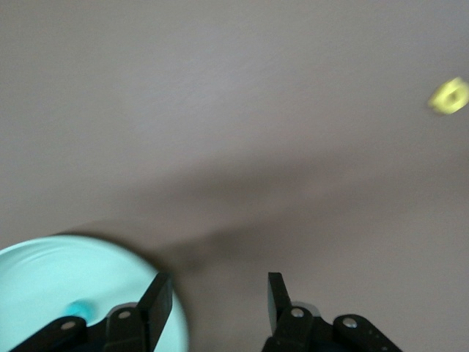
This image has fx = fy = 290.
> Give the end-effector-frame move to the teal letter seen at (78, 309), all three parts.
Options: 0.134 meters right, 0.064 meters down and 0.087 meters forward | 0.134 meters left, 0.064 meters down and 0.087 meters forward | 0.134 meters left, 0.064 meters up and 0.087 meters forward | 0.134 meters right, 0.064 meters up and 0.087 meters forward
0.134 meters left, 0.064 meters down and 0.087 meters forward
